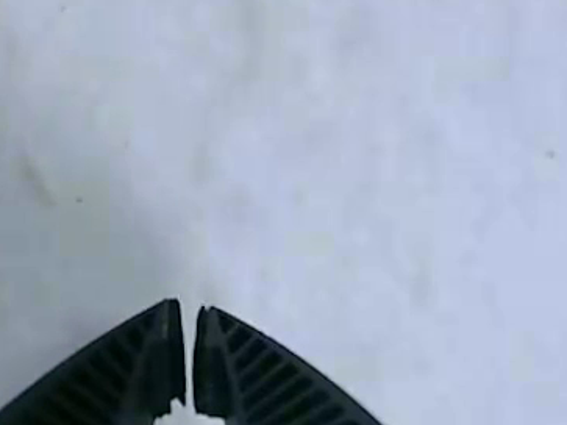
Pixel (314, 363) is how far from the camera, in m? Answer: Looks like 0.14 m.
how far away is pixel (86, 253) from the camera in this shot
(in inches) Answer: Looks like 5 in.
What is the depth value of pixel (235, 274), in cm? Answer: Pixel (235, 274) sits about 13 cm away.
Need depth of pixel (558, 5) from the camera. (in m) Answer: Roughly 0.14 m from the viewpoint.
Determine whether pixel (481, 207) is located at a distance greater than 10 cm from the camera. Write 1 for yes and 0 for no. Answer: 1
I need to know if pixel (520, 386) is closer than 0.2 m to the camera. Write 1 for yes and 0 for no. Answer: 1
